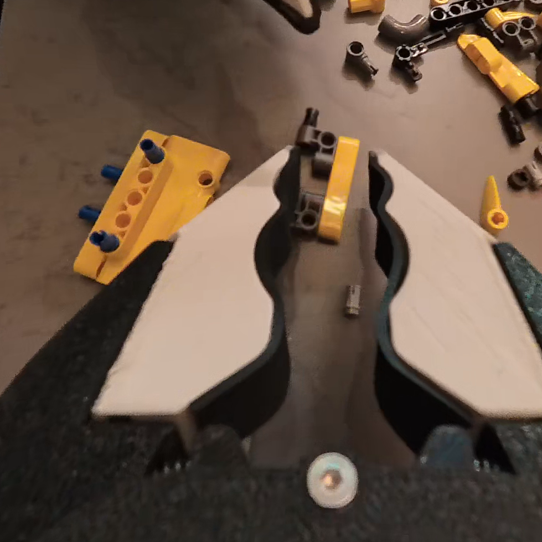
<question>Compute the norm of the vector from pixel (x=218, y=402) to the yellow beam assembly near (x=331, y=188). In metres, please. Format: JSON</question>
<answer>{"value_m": 0.102}</answer>
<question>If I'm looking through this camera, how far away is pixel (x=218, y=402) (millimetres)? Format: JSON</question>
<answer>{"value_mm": 71}</answer>
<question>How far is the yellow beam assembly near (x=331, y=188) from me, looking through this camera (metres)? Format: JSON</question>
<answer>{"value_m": 0.155}</answer>
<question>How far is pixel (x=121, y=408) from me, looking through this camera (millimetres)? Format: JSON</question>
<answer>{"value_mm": 72}</answer>
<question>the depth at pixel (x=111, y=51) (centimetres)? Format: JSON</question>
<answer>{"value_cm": 18.1}</answer>
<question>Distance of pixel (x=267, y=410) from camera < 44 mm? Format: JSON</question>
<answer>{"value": false}</answer>
